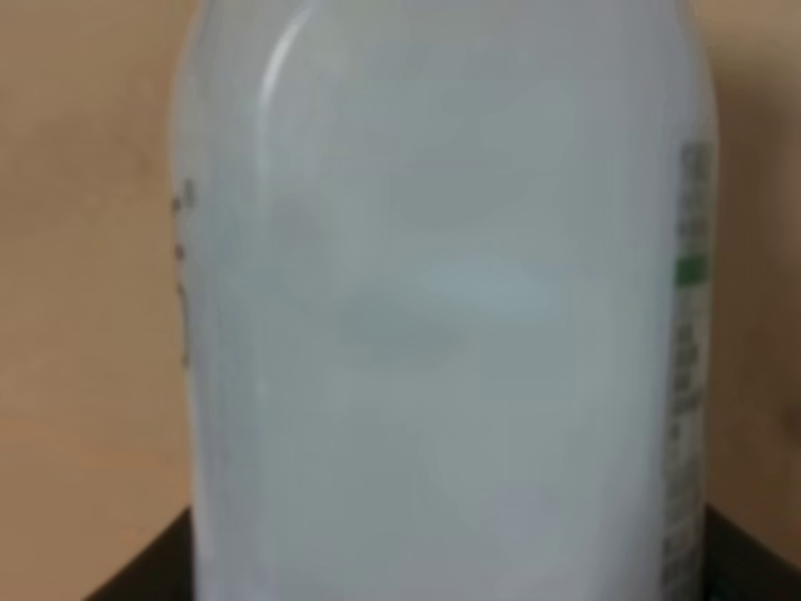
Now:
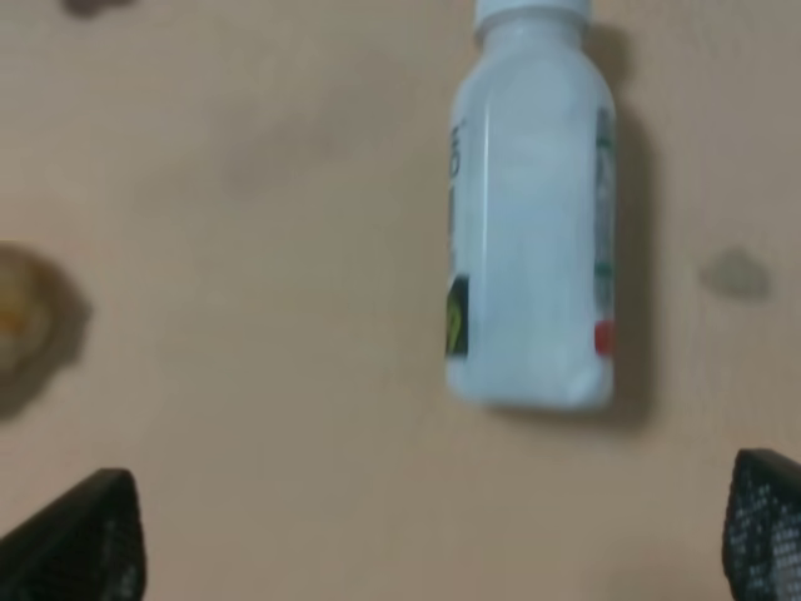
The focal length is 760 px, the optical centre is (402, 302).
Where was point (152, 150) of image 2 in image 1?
out of view
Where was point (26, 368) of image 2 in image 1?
out of view
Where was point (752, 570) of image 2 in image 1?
on the gripper
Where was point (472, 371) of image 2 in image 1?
out of view
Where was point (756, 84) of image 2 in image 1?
out of view
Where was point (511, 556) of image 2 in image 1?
out of view
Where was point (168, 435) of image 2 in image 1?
out of view
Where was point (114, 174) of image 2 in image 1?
out of view
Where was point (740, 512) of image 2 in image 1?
on the gripper
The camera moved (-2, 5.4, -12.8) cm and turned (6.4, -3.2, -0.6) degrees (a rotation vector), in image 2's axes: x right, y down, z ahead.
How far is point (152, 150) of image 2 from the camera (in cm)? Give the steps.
Match in image 1: out of view, so can't triangulate
Depth ≈ 32.0 cm
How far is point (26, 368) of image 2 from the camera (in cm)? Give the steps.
Match in image 1: out of view, so can't triangulate
Depth ≈ 31.8 cm
